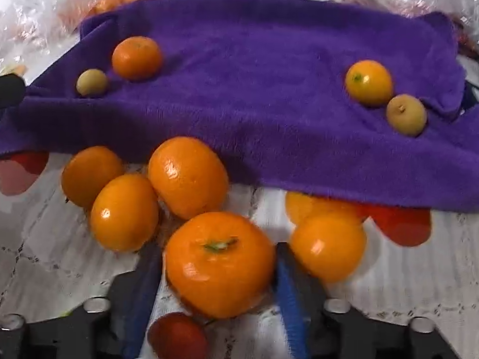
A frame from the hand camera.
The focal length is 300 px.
the depth move for the purple towel at x=259, y=78 to reach the big orange at x=219, y=270, relative to the camera, is closer
The vertical direction in the picture that takes the big orange at x=219, y=270 to the purple towel at x=259, y=78 is up.
